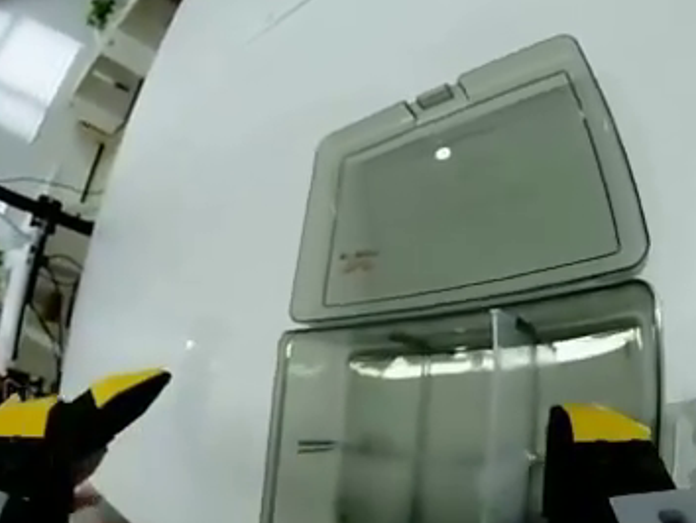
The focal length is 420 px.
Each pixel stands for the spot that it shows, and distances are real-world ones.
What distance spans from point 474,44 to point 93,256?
2.237 ft

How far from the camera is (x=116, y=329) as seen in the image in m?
0.46

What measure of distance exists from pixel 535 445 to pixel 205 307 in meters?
0.28

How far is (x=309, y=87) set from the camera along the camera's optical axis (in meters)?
0.34

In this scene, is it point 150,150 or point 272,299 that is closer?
point 272,299

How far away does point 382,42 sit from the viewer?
0.29 m

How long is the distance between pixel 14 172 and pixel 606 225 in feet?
16.13

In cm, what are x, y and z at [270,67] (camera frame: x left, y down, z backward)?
(7.9, -20.3, -39.7)

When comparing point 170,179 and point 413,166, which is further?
point 170,179

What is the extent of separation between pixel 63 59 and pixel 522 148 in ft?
17.64

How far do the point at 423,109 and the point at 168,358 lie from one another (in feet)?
1.00

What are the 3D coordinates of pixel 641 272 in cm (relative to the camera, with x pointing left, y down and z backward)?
(-12.1, 0.7, -14.1)

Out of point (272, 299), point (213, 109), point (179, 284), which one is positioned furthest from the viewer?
point (213, 109)

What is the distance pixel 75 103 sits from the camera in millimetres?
3579

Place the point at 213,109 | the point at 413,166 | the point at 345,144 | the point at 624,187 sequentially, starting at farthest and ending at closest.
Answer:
1. the point at 213,109
2. the point at 345,144
3. the point at 413,166
4. the point at 624,187

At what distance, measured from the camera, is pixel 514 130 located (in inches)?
6.85

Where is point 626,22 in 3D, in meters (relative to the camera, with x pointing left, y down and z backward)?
(-0.157, -0.123, -0.161)

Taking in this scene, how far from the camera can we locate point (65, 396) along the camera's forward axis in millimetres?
551

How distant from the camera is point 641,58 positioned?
0.15 metres

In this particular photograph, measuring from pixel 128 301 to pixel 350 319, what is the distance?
383 mm

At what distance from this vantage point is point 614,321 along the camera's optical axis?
14.2 centimetres

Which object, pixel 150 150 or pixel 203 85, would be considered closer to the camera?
pixel 203 85

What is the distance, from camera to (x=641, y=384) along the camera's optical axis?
127 millimetres
